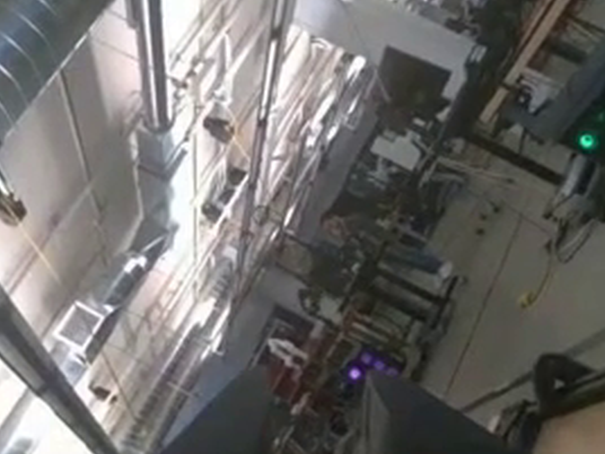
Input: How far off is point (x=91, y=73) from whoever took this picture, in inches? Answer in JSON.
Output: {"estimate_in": 157.5}
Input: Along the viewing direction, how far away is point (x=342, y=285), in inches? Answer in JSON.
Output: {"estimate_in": 194.0}
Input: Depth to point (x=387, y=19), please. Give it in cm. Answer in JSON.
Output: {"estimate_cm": 435.6}
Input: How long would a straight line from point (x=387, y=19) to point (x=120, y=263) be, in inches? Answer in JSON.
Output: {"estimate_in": 90.9}
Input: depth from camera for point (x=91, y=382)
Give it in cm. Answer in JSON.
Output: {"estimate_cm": 476.9}
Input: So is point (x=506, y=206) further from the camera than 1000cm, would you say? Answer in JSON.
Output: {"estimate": false}
